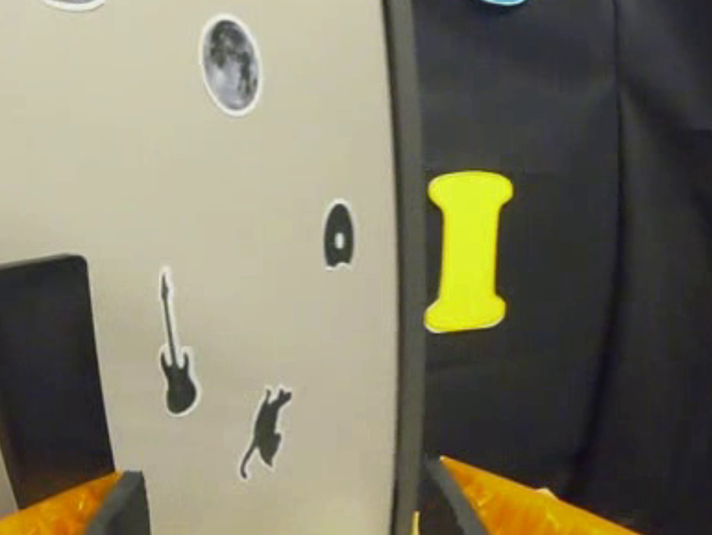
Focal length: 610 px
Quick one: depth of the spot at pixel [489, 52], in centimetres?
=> 107.8
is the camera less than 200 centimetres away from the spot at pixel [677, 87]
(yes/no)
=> yes
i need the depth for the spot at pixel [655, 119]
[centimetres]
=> 109.2
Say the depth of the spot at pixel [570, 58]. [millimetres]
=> 1122
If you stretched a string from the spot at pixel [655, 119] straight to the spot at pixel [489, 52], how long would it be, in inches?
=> 14.8
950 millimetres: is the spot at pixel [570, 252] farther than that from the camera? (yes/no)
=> yes
